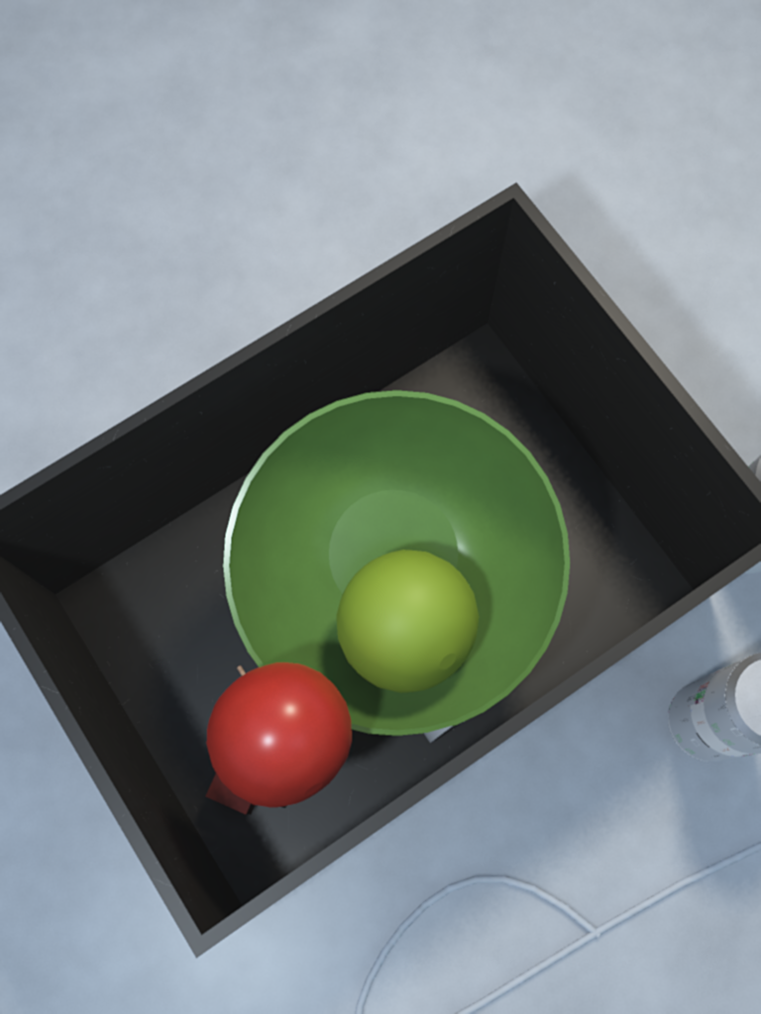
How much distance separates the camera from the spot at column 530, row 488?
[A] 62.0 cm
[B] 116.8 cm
[A]
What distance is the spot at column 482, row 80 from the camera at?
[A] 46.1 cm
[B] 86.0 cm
[B]
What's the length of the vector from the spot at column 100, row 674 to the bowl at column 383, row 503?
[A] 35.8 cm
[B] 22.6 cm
[B]
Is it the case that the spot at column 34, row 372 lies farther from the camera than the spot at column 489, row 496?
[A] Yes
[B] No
[A]
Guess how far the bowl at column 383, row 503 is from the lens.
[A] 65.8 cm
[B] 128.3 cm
[A]
